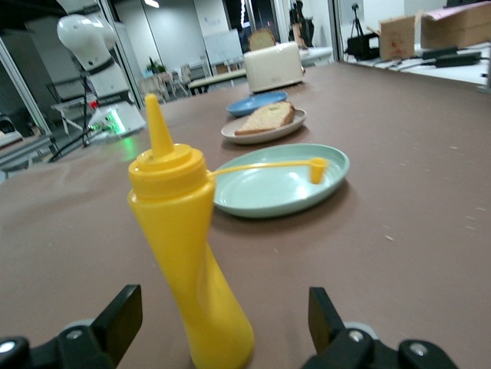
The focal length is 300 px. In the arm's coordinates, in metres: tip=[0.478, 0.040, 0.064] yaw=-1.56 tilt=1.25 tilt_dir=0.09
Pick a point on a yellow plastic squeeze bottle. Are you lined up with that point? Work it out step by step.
Yellow plastic squeeze bottle: at (171, 195)
Where the gripper would land if lowered vertically: (228, 294)
Offset right in the image: about -0.008 m
Offset up in the image: about -0.003 m
Image right, in the arm's axes = (cos(yaw), sin(yaw)) = (cos(-1.56), sin(-1.56)) = (0.011, -1.000)
Image up, in the arm's axes = (-sin(yaw), cos(yaw)) = (1.000, 0.011)
Move = offset right * image right + offset up * image up = -0.008 * (0.011, -1.000) + (-0.003) * (1.000, 0.011) = (-0.003, 0.008) m
Goal = tip + move = (0.478, 0.040) + (-0.003, 0.008) = (0.475, 0.048) m
Distance to move = sqrt((-0.003)^2 + 0.008^2) = 0.009 m
Lined up (within 0.02 m)? 0.009 < 0.02, so yes
